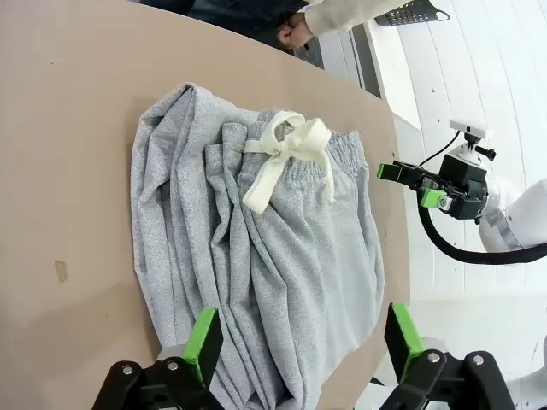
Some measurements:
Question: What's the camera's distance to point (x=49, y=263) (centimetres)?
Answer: 13.7 centimetres

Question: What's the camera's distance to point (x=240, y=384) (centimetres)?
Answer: 20.0 centimetres

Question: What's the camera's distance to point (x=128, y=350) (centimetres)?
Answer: 17.0 centimetres

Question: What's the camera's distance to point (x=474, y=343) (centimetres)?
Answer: 150.0 centimetres

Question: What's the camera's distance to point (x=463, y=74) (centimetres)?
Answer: 131.9 centimetres

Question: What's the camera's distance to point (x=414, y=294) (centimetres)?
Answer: 170.2 centimetres

